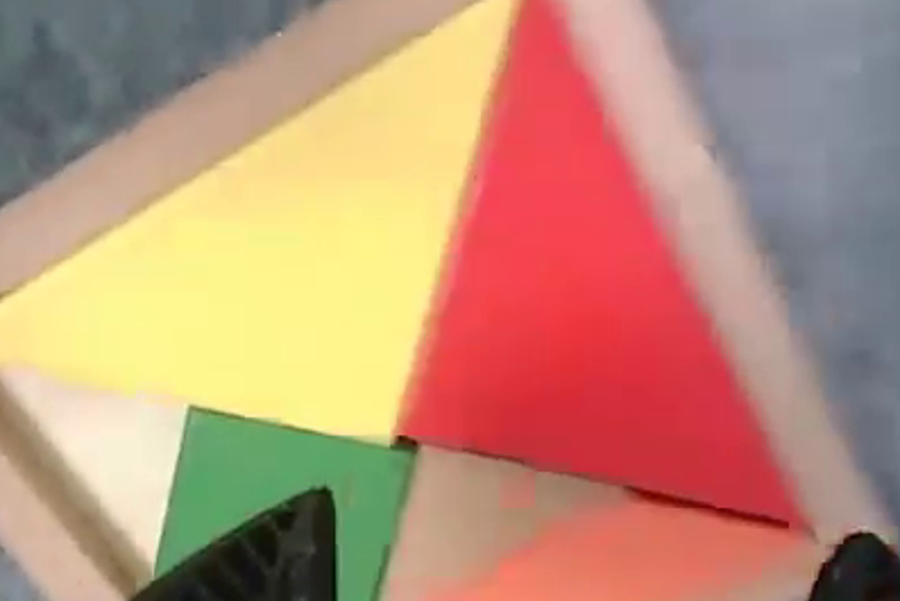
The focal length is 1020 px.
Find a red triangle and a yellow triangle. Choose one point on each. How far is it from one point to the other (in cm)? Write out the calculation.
Red triangle: pixel (567, 357), depth ≈ 15.2 cm
Yellow triangle: pixel (266, 293), depth ≈ 14.8 cm
Difference in the image plane ≈ 4.5 cm
Depth difference = 15.2 - 14.8 = 0.4 cm
Distance = sqrt(difference in the image plane^2 + depth difference^2) = sqrt(4.5^2 + 0.4^2) = 4.5 cm
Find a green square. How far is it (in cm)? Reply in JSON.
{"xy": [241, 466], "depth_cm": 15.6}
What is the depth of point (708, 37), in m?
0.141
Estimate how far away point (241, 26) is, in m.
0.140
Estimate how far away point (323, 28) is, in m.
0.136
